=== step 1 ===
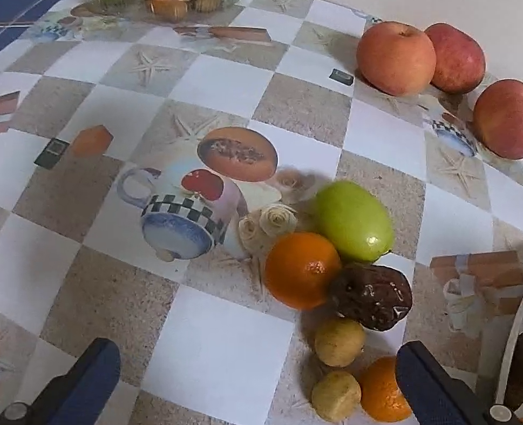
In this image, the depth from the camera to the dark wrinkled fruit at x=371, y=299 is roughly 13.9 cm.
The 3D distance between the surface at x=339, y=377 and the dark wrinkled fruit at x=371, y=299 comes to 4.1 cm.
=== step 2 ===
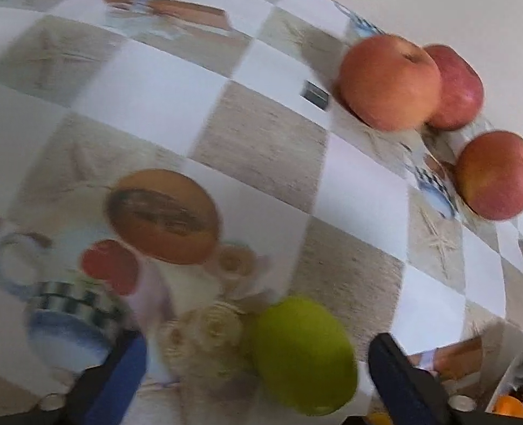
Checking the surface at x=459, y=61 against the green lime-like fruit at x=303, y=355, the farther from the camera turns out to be the surface at x=459, y=61.
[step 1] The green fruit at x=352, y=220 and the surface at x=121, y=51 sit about 24.4 cm from each other.
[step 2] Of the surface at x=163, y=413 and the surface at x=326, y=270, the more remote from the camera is the surface at x=326, y=270.
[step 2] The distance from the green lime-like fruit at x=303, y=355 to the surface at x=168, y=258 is 6.7 cm.
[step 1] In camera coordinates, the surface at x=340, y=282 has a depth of 14.3 cm.
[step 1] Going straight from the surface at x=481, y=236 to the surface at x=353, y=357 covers 14.2 cm.
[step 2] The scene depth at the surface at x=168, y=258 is 13.4 cm.
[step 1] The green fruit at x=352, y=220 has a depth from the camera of 16.5 cm.
